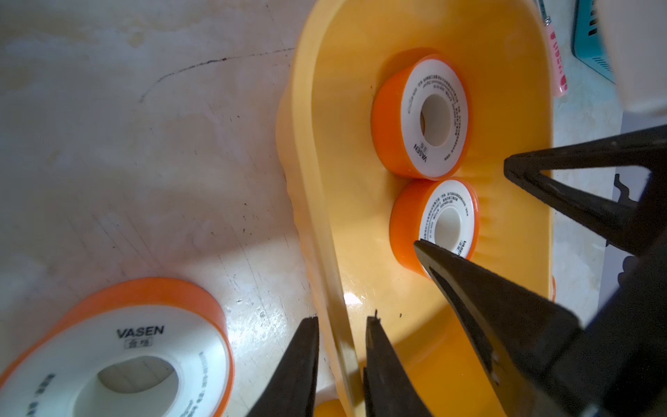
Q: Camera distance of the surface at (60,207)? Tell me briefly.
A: The surface at (60,207) is at a depth of 8.6 centimetres.
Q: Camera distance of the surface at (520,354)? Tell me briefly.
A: The surface at (520,354) is at a depth of 7.1 centimetres.
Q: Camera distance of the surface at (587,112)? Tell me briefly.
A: The surface at (587,112) is at a depth of 32.8 centimetres.
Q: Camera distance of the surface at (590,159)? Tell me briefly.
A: The surface at (590,159) is at a depth of 12.1 centimetres.
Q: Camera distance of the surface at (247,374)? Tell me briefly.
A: The surface at (247,374) is at a depth of 12.9 centimetres.
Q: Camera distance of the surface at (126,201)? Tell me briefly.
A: The surface at (126,201) is at a depth of 9.5 centimetres.
